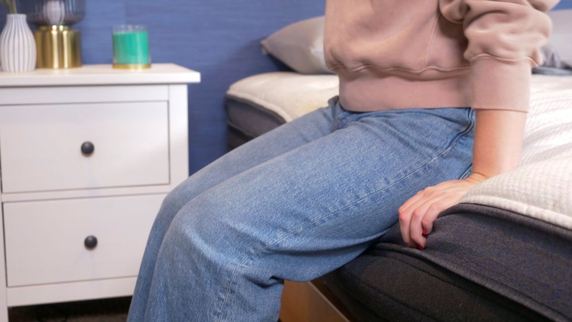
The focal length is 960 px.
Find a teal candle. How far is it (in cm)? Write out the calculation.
Location: (131, 47)
Opposite edges: (128, 25), (133, 67)
Size in pixels = √((133 − 128)² + (67 − 25)²) = 42 px
True size ≈ 10.7 cm
Distance = focal length × true size / size in pixels = 960 × 10.7 / 42 = 244.6 cm
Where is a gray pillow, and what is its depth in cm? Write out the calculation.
Location: (300, 46)
Opposite edges: (262, 41), (323, 51)
Size in pixels = √((323 − 262)² + (51 − 41)²) = 62 px
True size ≈ 16.7 cm
Distance = focal length × true size / size in pixels = 960 × 16.7 / 62 = 258.6 cm
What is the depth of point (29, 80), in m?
2.183
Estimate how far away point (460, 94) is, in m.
1.662
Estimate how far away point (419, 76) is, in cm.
166.6
